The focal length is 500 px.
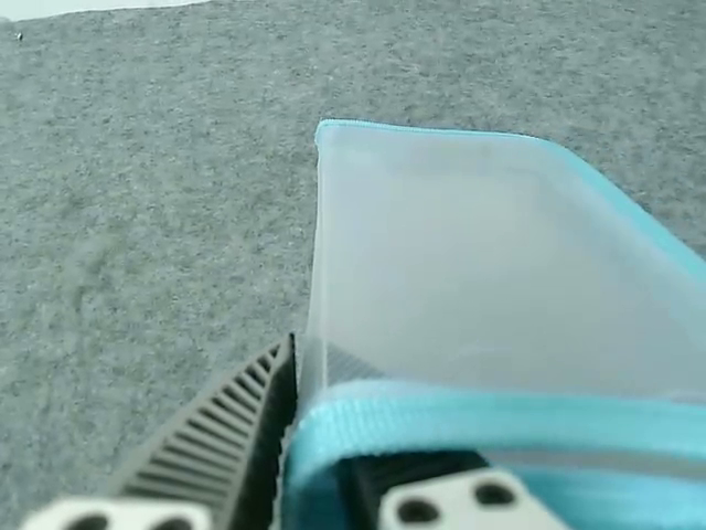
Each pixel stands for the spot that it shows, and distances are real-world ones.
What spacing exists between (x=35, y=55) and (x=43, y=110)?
54mm

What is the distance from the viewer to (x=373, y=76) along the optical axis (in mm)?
274

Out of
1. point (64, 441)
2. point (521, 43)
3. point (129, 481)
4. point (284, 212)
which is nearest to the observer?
point (129, 481)

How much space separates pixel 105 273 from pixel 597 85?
0.259m

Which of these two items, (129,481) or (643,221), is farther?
(643,221)

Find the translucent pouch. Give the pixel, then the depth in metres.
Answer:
(474, 254), 0.211 metres

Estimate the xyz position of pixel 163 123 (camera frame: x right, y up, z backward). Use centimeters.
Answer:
(-10.1, 7.8, -27.0)

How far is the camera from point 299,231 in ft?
0.747

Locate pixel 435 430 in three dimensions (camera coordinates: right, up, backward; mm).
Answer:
(15, -29, -89)

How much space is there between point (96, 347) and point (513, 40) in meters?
0.264

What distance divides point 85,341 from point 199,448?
151 millimetres

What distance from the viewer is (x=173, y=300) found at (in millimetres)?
217

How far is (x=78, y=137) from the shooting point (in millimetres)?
270

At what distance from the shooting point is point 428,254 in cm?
20.9

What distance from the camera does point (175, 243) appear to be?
9.09 inches

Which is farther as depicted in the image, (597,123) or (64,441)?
(597,123)

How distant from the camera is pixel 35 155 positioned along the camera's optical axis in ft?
0.875

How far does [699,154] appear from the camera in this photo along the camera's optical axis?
0.758ft
